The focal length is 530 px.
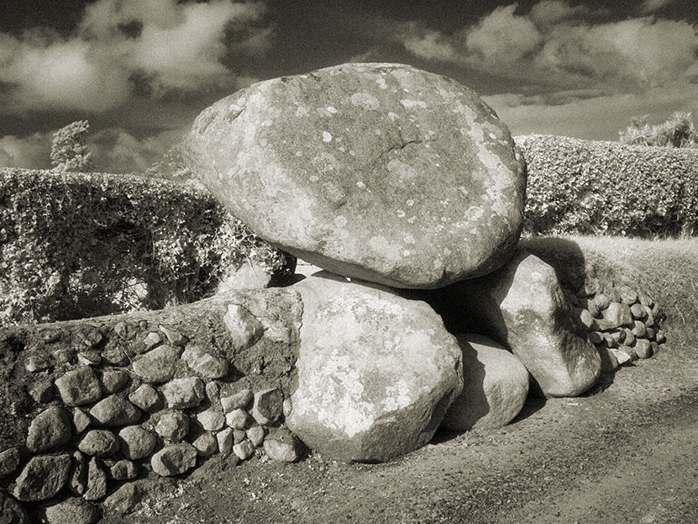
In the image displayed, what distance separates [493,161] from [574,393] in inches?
89.8

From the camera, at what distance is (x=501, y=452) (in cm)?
410

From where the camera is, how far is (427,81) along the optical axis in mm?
5052

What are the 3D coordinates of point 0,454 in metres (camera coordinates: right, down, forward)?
(-2.02, 1.11, 3.09)

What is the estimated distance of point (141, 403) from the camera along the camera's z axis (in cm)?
368

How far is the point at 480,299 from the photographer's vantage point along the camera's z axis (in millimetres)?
4962

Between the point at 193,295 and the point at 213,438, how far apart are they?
9.15 feet

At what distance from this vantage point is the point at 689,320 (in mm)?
6911

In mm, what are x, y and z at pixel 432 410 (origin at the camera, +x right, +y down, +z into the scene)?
(624, 1115, 3987)

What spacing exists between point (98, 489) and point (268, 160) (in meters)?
2.52

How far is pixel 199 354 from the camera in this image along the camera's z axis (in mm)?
3973

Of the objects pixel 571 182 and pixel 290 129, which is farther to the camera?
pixel 571 182

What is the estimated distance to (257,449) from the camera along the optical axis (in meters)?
4.07

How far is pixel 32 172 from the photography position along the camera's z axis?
17.6 ft

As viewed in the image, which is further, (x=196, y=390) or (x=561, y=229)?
(x=561, y=229)

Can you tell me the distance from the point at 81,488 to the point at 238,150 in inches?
101

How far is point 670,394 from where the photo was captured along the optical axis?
5.24 m

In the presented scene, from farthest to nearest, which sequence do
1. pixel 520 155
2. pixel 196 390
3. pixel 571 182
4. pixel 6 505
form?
1. pixel 571 182
2. pixel 520 155
3. pixel 196 390
4. pixel 6 505

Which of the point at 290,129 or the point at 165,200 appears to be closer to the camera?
the point at 290,129

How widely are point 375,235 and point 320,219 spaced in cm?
43

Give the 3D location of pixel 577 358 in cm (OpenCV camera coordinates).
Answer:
(214, 91, 497)

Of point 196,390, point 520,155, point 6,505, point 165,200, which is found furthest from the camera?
point 165,200

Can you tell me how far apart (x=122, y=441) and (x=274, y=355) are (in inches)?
48.5
